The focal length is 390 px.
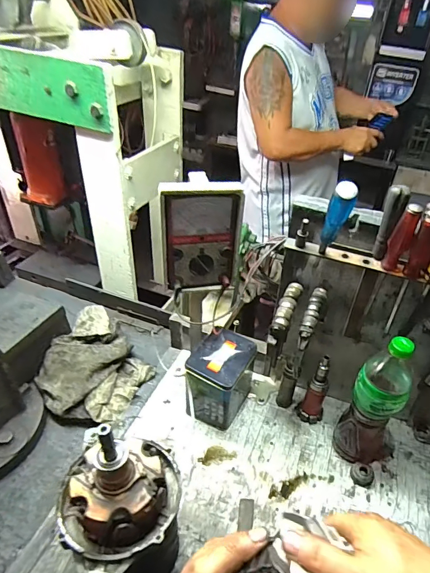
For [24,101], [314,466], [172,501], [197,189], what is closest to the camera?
[172,501]

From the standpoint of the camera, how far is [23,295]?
0.848 meters

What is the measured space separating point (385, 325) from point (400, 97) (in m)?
2.370

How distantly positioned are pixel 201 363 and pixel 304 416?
0.239 m

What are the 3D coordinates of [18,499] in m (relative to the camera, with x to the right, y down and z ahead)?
(-0.323, 0.353, 0.629)

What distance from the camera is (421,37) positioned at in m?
2.274

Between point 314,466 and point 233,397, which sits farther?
point 233,397

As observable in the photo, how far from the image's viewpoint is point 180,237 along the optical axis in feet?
1.960

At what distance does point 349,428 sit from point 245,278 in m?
0.617

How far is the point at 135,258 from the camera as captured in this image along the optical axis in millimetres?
1090

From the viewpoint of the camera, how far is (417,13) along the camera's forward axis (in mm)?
2233

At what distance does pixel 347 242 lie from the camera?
0.564m

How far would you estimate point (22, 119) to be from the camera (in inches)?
43.28

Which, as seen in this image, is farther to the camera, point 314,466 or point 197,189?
point 314,466

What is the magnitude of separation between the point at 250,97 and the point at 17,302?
3.121 ft

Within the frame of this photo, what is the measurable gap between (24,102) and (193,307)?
61.0 centimetres

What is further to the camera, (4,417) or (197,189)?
(4,417)

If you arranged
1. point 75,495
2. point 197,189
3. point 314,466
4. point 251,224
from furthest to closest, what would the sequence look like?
point 251,224 > point 314,466 > point 197,189 > point 75,495

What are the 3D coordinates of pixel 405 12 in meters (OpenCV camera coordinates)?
(1.072, -1.529, 2.244)

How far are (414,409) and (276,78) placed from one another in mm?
1026

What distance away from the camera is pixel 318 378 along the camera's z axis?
670 mm

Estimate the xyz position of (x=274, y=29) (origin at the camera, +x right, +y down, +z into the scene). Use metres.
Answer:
(0.185, -0.786, 1.251)

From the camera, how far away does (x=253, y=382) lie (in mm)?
792
